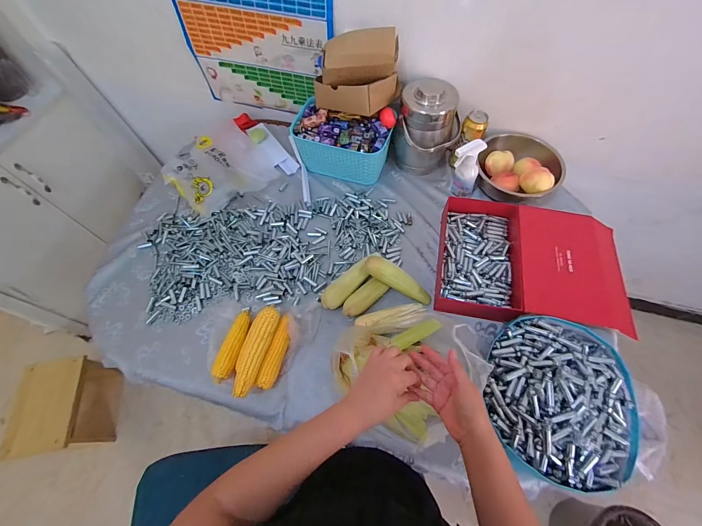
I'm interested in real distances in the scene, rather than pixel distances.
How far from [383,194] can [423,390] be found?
593mm

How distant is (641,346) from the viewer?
151.6 centimetres

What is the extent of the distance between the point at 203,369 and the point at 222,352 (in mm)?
80

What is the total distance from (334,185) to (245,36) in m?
0.48

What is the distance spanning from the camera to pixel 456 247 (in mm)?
792

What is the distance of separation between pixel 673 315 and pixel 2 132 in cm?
286.4

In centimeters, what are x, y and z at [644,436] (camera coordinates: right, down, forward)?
(115.6, 68.3, 121.4)

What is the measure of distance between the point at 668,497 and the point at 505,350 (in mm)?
1334

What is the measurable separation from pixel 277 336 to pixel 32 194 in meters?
1.18

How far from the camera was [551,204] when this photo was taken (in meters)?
0.92

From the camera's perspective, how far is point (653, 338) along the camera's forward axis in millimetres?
1494

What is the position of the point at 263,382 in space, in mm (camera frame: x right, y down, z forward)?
(-183, 250, 644)

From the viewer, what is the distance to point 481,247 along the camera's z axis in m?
0.79

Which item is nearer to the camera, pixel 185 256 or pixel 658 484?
pixel 185 256

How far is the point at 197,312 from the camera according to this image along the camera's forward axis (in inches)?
29.98

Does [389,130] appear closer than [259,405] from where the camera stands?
No

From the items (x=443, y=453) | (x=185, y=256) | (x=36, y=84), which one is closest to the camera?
(x=443, y=453)

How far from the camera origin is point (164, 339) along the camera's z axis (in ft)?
2.43

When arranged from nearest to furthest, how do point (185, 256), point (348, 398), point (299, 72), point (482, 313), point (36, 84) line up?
point (348, 398), point (482, 313), point (185, 256), point (299, 72), point (36, 84)

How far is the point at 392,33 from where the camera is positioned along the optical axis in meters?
0.70

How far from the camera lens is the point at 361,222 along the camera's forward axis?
33.87 inches

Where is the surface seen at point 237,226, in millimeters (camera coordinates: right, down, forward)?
(-325, -105, 879)

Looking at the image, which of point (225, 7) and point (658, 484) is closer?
point (225, 7)
